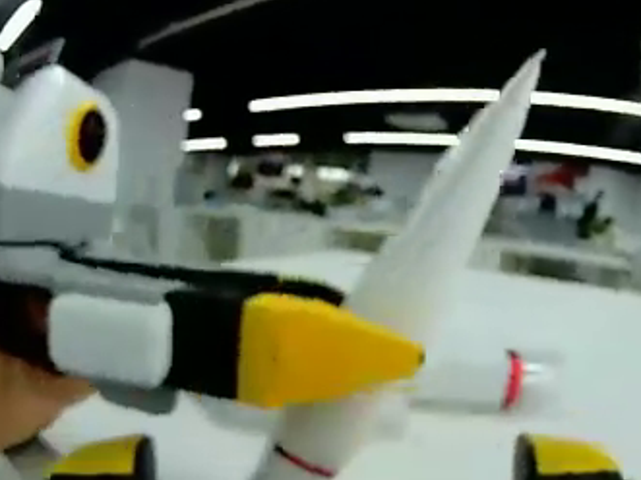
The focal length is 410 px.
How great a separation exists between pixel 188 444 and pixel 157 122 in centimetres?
457.4

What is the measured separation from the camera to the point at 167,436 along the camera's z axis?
205mm

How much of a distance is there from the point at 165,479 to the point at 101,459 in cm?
10.4

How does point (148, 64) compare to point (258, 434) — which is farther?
point (148, 64)

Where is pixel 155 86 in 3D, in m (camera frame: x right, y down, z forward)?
(-1.854, -1.744, 4.148)

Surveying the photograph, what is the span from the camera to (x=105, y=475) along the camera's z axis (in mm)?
77

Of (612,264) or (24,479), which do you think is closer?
(24,479)

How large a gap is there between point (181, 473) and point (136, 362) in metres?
0.126

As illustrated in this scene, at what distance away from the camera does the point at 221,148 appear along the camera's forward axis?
5.010 meters

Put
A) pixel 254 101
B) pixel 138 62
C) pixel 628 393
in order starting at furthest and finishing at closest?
pixel 254 101, pixel 138 62, pixel 628 393

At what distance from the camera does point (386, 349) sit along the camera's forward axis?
0.326ft

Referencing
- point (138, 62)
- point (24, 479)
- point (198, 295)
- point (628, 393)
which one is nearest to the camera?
point (198, 295)

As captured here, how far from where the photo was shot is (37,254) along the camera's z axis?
4.46 inches

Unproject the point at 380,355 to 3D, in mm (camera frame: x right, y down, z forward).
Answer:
(15, 29, 99)

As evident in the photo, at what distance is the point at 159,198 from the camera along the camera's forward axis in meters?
4.177

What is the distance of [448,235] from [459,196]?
0.036 ft

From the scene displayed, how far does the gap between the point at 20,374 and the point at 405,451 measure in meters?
0.199

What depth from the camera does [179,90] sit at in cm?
429.8

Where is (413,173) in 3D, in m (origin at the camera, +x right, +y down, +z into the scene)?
(1.121, -0.820, 4.873)

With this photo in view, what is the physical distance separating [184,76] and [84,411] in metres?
4.799

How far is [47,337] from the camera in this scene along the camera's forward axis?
3.80 inches

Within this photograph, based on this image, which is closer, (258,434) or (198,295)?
(198,295)

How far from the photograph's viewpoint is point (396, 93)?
446.4 cm
